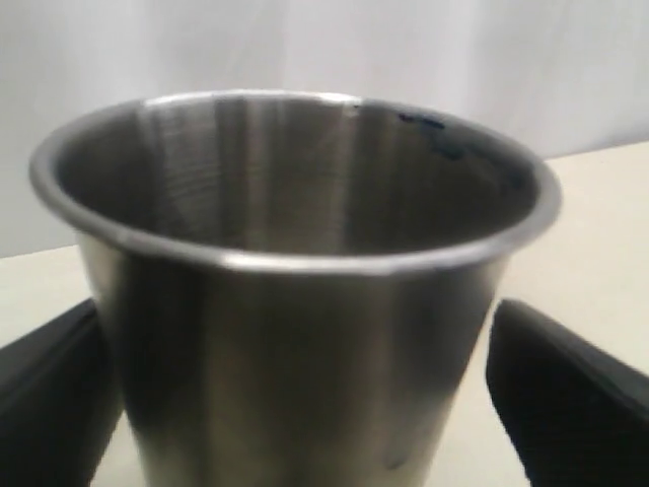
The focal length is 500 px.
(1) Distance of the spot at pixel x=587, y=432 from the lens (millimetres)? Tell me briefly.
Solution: It's roughly 80 millimeters from the lens.
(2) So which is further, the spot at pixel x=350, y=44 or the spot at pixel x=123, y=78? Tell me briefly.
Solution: The more distant is the spot at pixel x=350, y=44.
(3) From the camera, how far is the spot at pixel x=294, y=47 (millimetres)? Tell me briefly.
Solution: It's roughly 318 millimeters from the lens.
